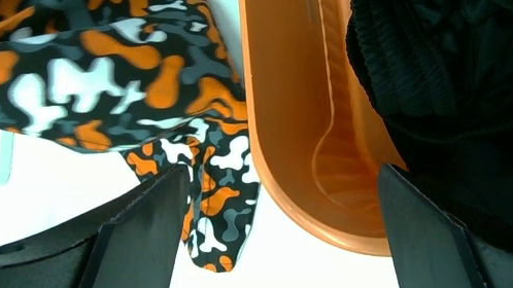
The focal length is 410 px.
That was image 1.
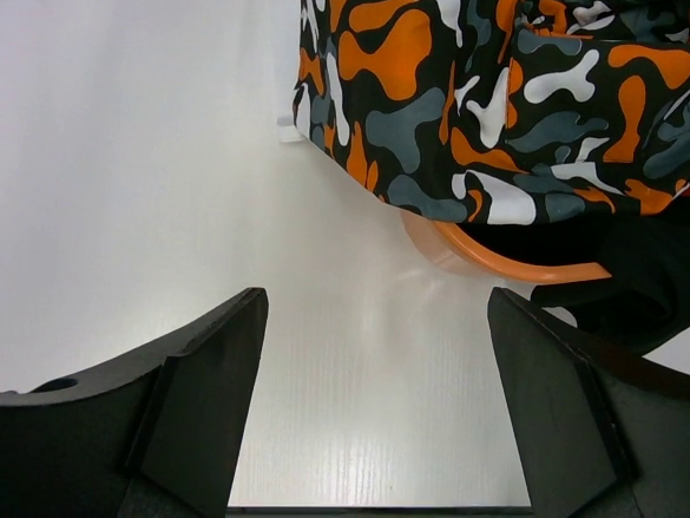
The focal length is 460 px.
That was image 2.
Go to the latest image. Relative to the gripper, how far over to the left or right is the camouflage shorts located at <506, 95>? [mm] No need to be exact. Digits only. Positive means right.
73

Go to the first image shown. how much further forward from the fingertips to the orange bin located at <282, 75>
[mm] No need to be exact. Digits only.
109

